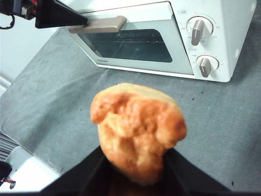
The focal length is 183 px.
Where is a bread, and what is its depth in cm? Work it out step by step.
Position in the image: (136, 131)
Edges: (91, 102), (167, 149)
Size in the image = sqrt((167 - 91)**2 + (149 - 102)**2) = 89 px
Physical size ~ 4.3 cm
Distance = focal length * physical size / size in the image = 183 * 4.3 / 89 = 8.8 cm
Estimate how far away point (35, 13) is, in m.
0.324
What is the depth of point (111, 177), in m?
0.103
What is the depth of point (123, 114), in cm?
8.5
